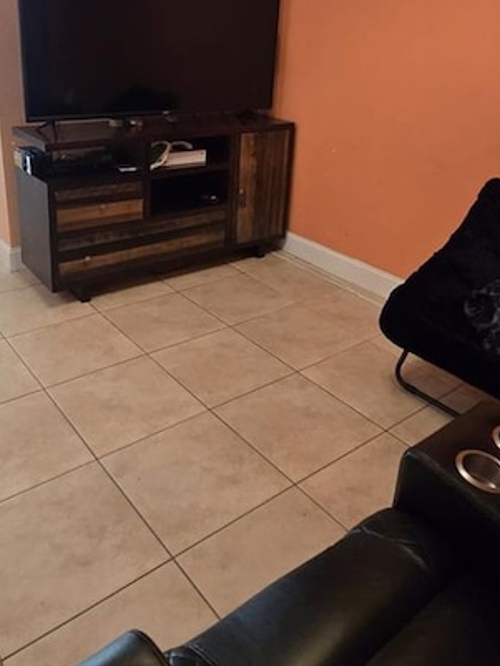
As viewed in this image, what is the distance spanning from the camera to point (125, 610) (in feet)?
4.91

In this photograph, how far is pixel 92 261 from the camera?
2.75 metres

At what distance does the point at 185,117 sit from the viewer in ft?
9.62

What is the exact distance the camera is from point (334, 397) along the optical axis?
7.49 ft

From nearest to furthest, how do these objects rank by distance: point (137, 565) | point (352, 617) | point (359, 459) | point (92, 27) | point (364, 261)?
point (352, 617) < point (137, 565) < point (359, 459) < point (92, 27) < point (364, 261)

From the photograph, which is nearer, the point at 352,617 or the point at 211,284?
the point at 352,617

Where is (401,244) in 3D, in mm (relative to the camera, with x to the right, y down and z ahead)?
(756, -467, 2877)

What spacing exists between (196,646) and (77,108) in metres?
2.28

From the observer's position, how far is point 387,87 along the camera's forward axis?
265 centimetres

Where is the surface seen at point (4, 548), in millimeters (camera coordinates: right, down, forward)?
(-659, 554, 1625)

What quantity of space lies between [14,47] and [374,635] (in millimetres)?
2822

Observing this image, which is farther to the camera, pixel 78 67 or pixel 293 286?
pixel 293 286

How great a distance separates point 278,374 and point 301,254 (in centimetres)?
126

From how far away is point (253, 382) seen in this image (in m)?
2.34

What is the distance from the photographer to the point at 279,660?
935 millimetres

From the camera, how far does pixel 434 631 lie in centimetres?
101

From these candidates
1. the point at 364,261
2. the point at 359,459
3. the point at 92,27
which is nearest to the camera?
the point at 359,459

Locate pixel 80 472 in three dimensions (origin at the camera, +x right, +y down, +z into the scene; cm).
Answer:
(-53, 41, 186)

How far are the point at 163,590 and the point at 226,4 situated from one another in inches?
103

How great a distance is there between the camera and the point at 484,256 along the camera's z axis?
2268 millimetres

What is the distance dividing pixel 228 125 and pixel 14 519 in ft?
6.99

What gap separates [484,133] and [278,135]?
3.79 feet

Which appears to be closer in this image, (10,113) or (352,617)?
(352,617)
